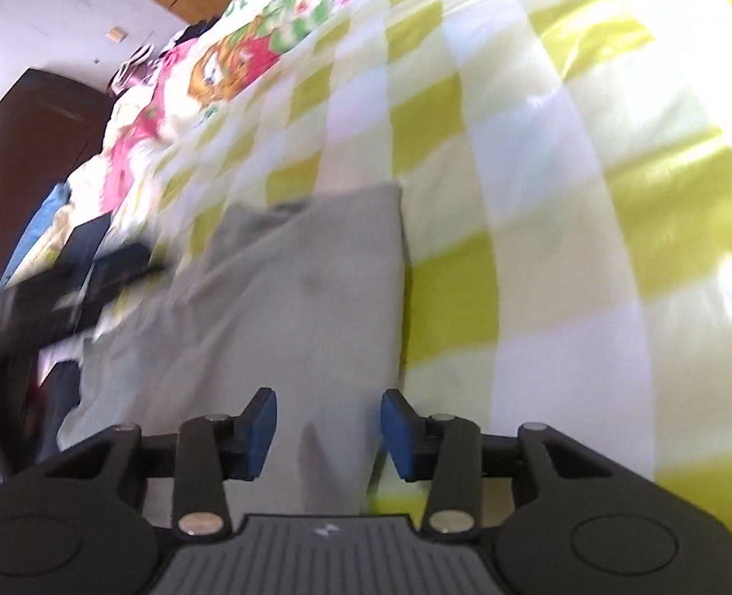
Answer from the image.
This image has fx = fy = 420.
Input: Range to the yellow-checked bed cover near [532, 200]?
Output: Around 14.8 cm
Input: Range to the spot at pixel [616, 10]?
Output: Around 14.2 cm
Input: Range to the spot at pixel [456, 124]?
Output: Around 19.9 cm
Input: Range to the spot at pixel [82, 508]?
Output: Around 4.9 cm
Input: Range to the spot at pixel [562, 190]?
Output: Around 14.0 cm
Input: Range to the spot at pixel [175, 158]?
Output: Around 55.3 cm
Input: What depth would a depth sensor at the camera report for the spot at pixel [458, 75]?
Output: Around 21.5 cm
